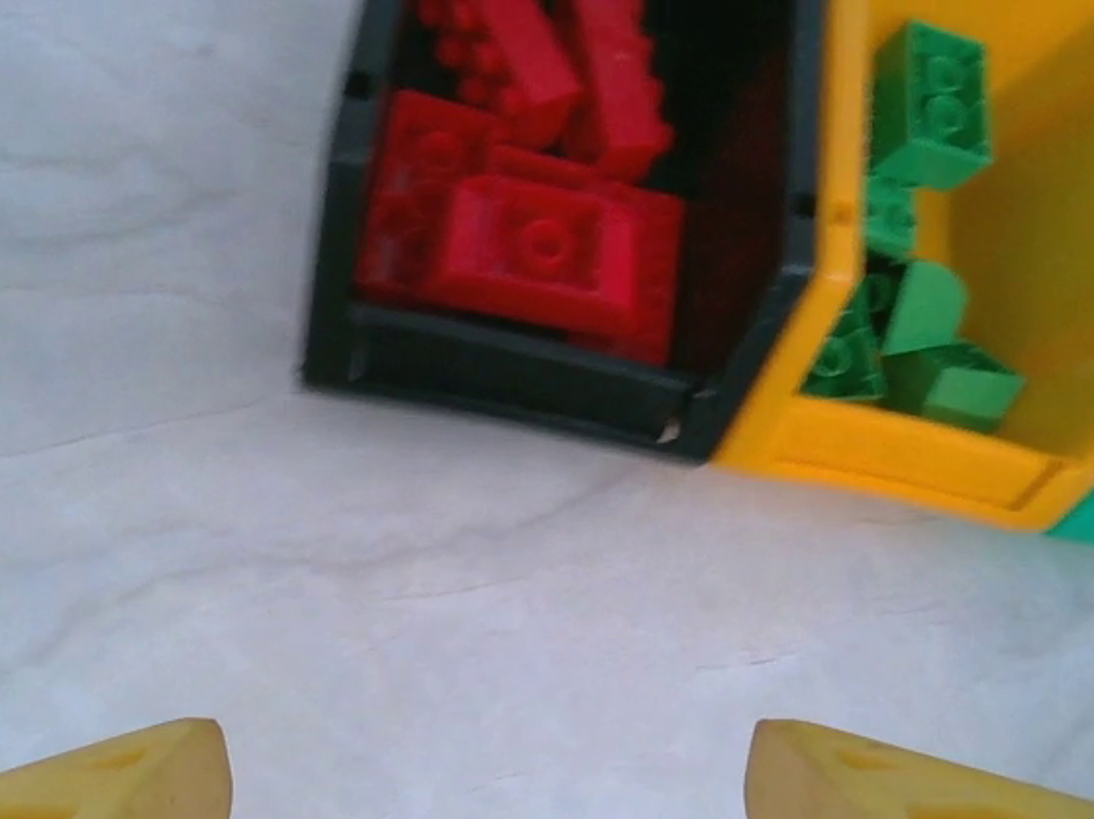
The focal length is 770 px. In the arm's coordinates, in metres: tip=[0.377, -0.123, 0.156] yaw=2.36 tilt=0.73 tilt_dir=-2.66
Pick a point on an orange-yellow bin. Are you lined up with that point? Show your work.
Orange-yellow bin: pixel (889, 441)
Going straight down, the gripper lands at: (365, 704)
Error right in the picture: about 0.145 m
Error up in the picture: about 0.072 m
Picture right, in the arm's axes = (cos(yaw), sin(yaw)) = (cos(2.36), sin(2.36)) = (-0.710, 0.704)
Picture up, in the arm's axes = (-sin(yaw), cos(yaw)) = (-0.704, -0.710)
Move = error right * picture right + error up * picture up = 0.145 * (-0.710, 0.704) + 0.072 * (-0.704, -0.710) = (-0.154, 0.051) m
Goal = tip + move = (0.377, -0.123) + (-0.154, 0.051) = (0.223, -0.072) m
Length of the move = sqrt((-0.154)^2 + 0.051^2) = 0.162 m
Lined up (within 0.02 m)? 0.162 >= 0.02, so no
